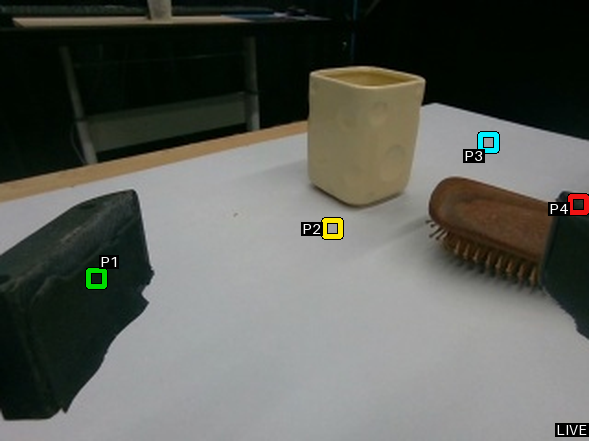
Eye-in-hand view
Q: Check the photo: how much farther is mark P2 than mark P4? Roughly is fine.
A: 26 centimetres
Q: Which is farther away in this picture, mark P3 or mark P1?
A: mark P3
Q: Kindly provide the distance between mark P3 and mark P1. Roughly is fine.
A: 57 centimetres
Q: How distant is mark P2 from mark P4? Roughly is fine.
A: 26 centimetres
